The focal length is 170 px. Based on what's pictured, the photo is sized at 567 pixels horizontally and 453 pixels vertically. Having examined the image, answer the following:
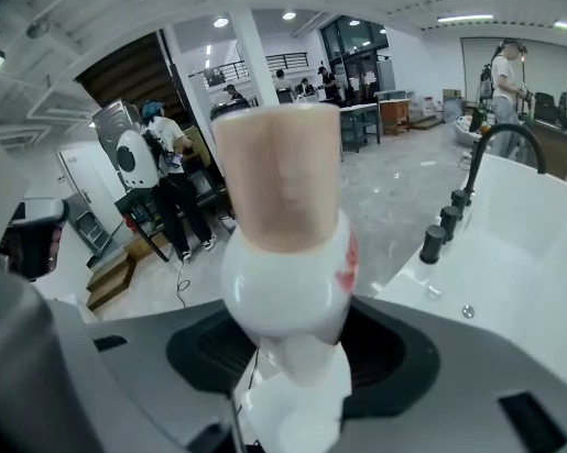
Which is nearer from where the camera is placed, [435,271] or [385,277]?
[435,271]

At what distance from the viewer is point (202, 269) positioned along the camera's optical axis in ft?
4.88

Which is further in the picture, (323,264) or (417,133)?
(417,133)

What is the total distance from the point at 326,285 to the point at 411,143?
136.28 inches

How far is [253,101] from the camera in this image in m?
2.30

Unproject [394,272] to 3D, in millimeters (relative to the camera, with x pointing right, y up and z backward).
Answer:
(660, -287, -860)

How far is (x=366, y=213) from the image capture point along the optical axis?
1340mm

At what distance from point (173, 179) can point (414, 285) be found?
169.9 cm

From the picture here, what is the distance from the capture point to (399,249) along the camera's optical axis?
961mm

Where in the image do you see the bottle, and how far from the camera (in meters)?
(281, 262), 0.069 meters

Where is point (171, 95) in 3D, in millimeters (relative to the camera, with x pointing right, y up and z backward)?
(-2170, 2381, -2296)

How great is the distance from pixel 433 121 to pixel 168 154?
541.0 centimetres

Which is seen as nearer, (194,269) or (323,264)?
(323,264)

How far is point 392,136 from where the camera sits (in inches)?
108.59

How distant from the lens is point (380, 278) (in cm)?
87.1

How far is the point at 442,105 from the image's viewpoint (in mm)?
2591

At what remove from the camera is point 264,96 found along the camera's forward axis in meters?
1.81

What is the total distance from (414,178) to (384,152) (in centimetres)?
104.8

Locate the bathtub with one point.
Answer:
(560, 262)
